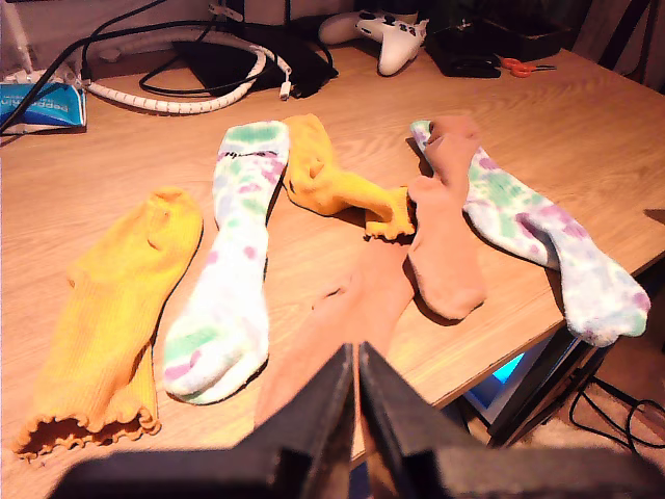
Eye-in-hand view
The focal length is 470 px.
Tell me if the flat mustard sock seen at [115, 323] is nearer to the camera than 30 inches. yes
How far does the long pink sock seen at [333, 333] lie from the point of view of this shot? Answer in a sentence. The depth is 12.5 inches.
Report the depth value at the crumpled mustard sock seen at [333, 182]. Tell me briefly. About 16.3 inches.
